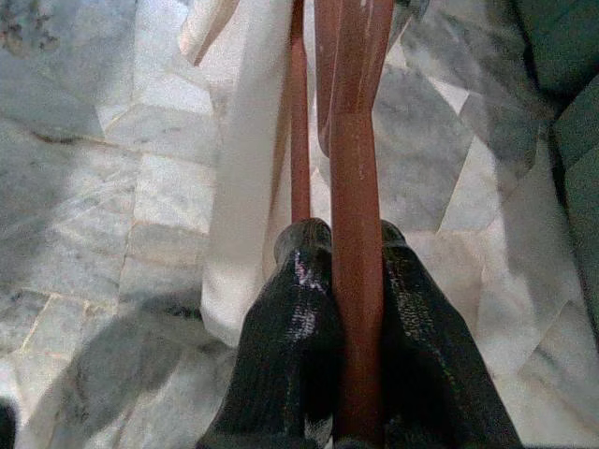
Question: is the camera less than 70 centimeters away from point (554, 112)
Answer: nope

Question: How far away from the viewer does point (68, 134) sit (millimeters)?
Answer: 764 millimeters

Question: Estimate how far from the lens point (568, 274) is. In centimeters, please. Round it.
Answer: 89 centimeters

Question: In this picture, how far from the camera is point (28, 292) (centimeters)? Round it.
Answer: 63 centimeters

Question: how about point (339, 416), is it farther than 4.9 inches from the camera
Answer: nope

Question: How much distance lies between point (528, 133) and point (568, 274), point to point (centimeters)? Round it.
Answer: 39 centimeters

